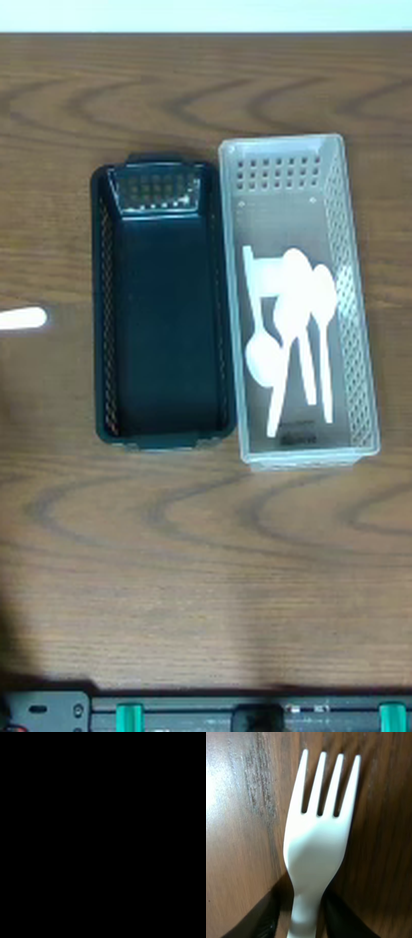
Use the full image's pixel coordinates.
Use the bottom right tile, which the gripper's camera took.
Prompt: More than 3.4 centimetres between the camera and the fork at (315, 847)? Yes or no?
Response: Yes.

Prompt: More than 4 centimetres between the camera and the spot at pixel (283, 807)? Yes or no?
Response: Yes.

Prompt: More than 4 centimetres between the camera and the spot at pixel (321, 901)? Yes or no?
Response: Yes.

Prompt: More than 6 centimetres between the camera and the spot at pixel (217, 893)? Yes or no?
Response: Yes.

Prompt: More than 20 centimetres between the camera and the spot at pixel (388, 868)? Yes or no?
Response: No.

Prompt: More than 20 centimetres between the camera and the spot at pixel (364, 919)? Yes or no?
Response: No.

